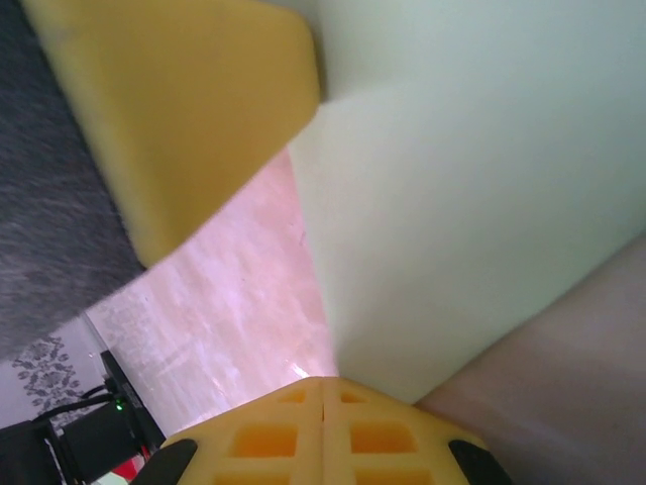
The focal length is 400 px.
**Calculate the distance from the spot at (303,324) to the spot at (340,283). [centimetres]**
About 2.3 cm

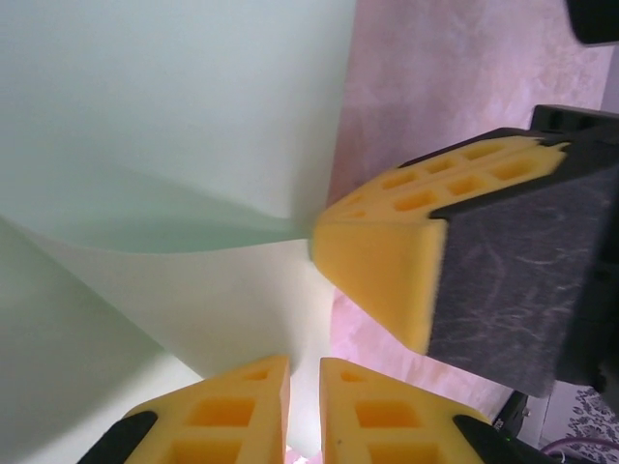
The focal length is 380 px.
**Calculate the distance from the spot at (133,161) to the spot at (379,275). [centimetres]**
About 5.8 cm

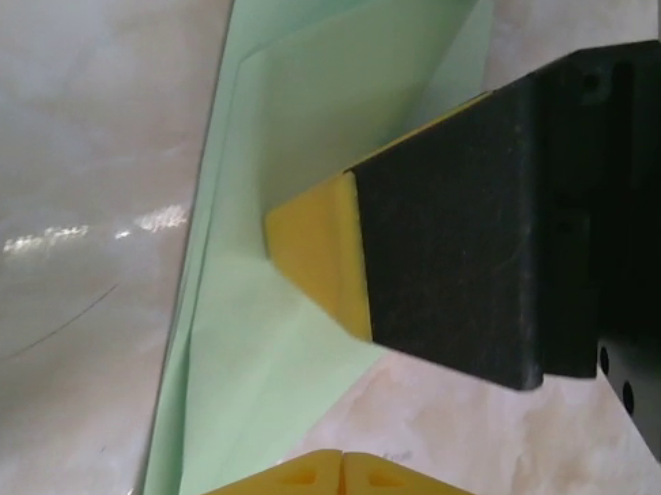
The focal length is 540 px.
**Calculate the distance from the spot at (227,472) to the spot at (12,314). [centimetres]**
About 6.3 cm

